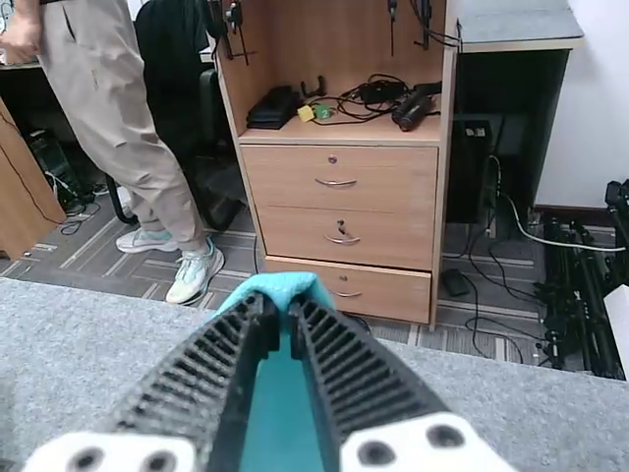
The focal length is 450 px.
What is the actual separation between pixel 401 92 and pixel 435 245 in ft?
1.163

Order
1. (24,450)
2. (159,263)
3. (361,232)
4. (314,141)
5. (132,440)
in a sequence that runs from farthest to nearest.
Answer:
(159,263) > (361,232) > (314,141) > (24,450) > (132,440)

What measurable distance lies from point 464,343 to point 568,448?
34.08 inches

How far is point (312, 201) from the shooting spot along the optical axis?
1058mm

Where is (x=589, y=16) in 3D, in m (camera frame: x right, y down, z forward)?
(0.685, -0.523, 1.090)

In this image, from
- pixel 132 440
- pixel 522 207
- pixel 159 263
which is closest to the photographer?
pixel 132 440

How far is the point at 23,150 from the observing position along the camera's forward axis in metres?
1.691

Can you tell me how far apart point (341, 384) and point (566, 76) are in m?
1.361

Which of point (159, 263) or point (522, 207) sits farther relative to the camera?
point (159, 263)

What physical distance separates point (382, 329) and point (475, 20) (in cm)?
82.5

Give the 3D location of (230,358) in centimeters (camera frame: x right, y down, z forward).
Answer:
(-1.7, 2.8, 9.7)

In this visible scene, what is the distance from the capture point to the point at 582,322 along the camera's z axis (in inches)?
41.00

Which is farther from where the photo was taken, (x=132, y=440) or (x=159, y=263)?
(x=159, y=263)

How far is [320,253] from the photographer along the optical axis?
116.2cm

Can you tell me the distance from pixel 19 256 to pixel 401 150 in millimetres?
1586

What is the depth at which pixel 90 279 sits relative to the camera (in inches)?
63.18

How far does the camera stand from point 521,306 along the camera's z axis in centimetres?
123.4

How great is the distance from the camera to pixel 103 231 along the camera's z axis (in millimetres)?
1827

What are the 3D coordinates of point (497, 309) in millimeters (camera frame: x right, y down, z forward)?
(518, 219, 1234)

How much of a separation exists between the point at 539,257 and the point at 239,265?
95.4 cm

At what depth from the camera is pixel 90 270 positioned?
1.644 meters

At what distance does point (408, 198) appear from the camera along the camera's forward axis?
0.975 metres

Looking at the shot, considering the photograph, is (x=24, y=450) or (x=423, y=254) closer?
(x=24, y=450)
